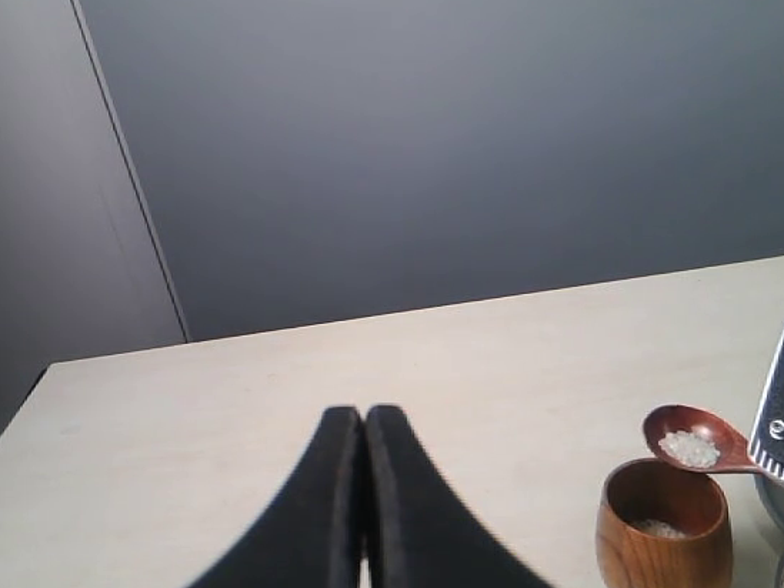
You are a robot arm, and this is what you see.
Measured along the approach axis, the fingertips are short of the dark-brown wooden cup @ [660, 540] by 20.5cm.
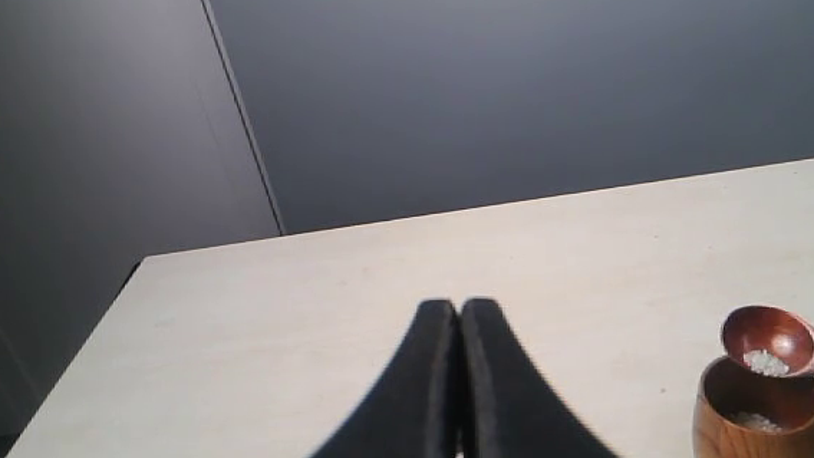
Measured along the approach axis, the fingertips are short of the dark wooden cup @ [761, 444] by 20.4cm.
